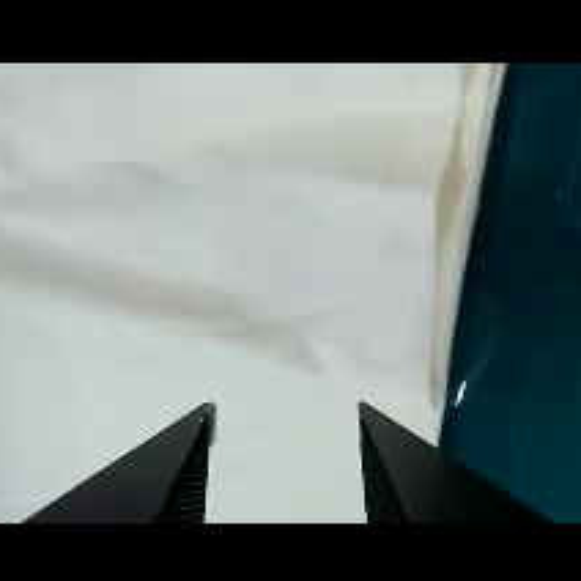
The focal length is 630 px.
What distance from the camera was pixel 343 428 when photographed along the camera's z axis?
256 millimetres

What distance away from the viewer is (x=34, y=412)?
30.5 cm

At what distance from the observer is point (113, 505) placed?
106 millimetres

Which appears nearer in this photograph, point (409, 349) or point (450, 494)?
point (450, 494)

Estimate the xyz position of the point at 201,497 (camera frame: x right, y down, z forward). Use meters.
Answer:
(-0.022, 0.051, 0.152)

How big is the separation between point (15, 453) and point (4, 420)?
21mm

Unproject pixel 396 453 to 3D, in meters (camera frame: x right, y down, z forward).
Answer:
(0.022, 0.034, 0.131)

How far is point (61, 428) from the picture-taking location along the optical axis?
0.998ft

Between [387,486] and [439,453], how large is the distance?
0.013m

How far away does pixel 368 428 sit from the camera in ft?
0.484

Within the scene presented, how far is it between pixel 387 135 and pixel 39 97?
0.442 ft

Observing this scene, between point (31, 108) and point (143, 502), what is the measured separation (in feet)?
0.624

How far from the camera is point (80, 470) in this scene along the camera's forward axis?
0.311 metres

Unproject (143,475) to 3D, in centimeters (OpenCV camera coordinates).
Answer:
(-2.8, 3.6, 11.9)

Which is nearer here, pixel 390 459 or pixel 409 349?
pixel 390 459

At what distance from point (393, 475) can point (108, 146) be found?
0.569ft

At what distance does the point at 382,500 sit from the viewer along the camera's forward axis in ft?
0.455

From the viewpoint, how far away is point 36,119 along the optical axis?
0.246 meters

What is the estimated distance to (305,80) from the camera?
0.214m

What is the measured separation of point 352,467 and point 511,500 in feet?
0.511

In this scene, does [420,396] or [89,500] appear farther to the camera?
[420,396]
